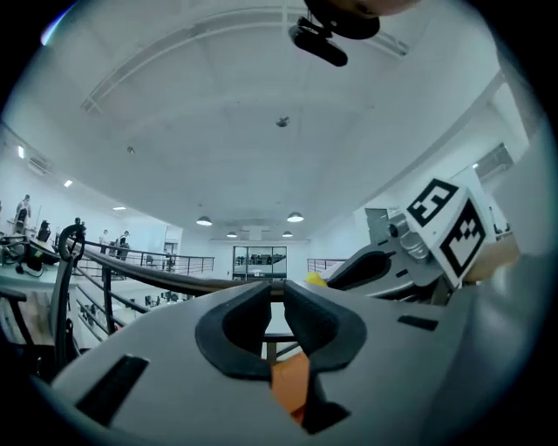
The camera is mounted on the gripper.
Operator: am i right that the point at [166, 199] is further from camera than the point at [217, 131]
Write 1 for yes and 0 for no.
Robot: 1
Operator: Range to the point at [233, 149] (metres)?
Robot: 2.55
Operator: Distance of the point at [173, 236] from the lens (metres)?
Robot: 4.50
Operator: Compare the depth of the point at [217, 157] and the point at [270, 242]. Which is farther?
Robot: point at [270, 242]
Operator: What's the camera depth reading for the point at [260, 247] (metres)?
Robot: 6.79
